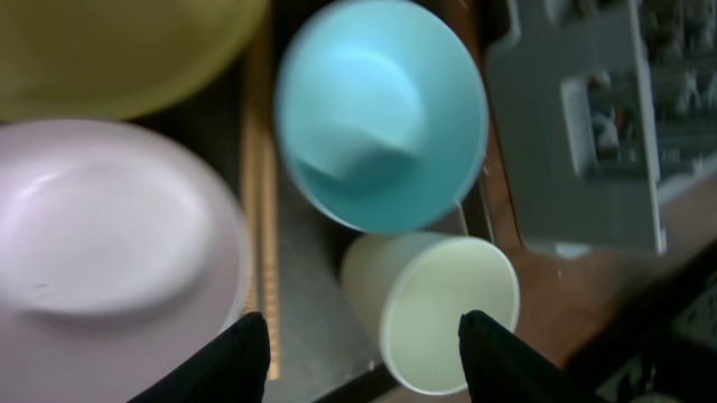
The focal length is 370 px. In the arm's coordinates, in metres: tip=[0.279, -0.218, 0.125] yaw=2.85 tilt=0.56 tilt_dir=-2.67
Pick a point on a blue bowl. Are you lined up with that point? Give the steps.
Blue bowl: pixel (382, 113)
Going straight down, the gripper lands at: (267, 242)
Offset right in the picture ≈ 0.071 m
Offset up in the picture ≈ 0.080 m
Picture right, in the arm's axes = (cos(yaw), sin(yaw)) = (cos(2.85), sin(2.85)) = (-0.958, 0.287)
Picture up, in the arm's axes = (-sin(yaw), cos(yaw)) = (-0.287, -0.958)
Move = offset right × picture right + offset up × picture up = 0.071 × (-0.958, 0.287) + 0.080 × (-0.287, -0.958) = (-0.091, -0.056) m
Goal = tip + move = (0.279, -0.218) + (-0.091, -0.056) = (0.188, -0.274) m
Length of the move = √((-0.091)² + (-0.056)²) = 0.107 m
Lined up (within 0.02 m)? 0.107 ≥ 0.02, so no
